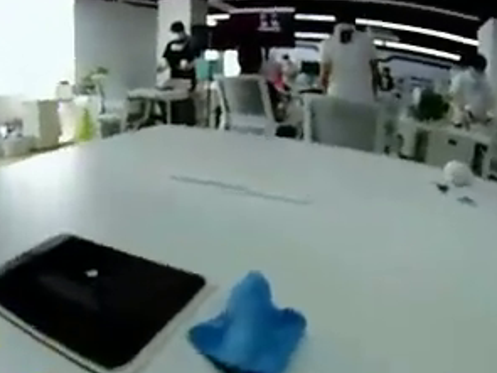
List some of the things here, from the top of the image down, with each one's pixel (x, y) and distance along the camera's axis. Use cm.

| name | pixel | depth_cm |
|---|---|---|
| black computer monitor | [267, 29] | 271.3 |
| green potted plant | [91, 83] | 394.5 |
| white office chair | [245, 102] | 236.5 |
| green potted plant | [432, 107] | 282.9 |
| white office chair | [113, 117] | 370.0 |
| white office chair | [336, 122] | 181.4 |

